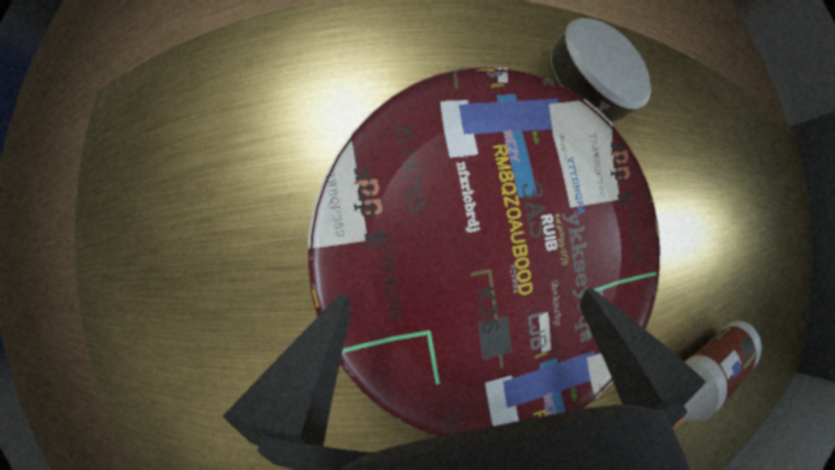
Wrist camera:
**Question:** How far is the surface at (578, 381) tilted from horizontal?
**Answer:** 21 degrees

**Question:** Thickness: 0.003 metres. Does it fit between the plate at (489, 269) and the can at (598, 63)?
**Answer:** yep

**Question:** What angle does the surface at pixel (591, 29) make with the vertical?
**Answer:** 90 degrees

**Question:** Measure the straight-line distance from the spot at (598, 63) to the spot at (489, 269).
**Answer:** 0.166 metres

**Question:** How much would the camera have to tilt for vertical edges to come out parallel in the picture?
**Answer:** 85 degrees

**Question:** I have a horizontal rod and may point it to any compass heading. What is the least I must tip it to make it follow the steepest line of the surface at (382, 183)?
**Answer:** 15 degrees

